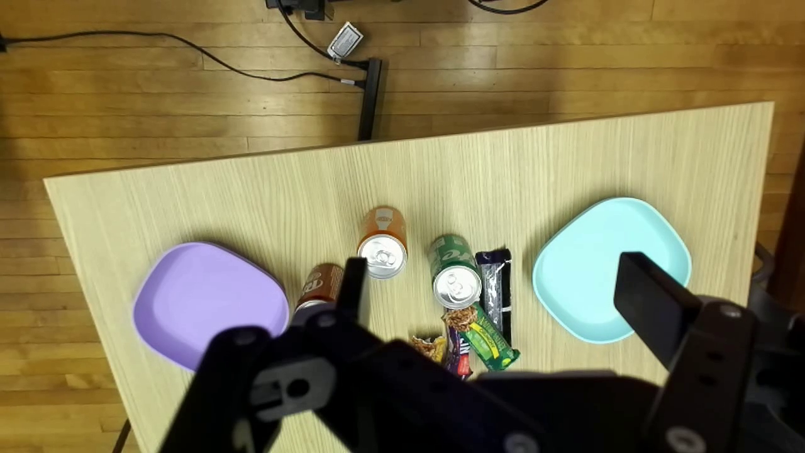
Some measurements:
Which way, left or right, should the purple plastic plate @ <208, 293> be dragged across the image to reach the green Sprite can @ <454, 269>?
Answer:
Right
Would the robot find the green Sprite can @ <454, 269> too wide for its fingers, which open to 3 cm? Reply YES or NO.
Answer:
YES
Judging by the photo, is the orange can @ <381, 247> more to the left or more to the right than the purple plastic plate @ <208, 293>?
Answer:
Right
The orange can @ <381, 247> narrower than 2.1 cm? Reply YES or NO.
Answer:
NO
